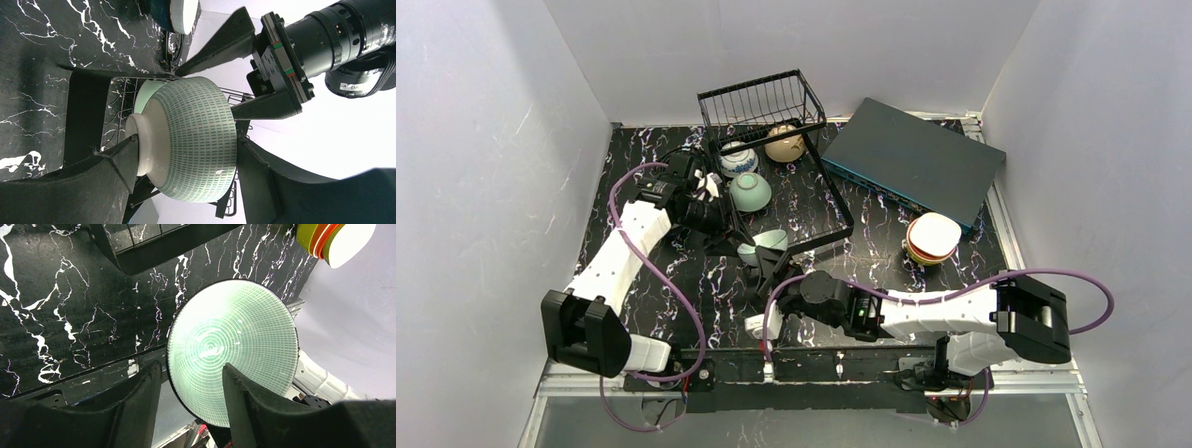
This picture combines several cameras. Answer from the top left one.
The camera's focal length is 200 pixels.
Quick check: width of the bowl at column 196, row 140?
It's about 7.0 cm across.
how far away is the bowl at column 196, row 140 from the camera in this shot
Depth: 13.4 cm.
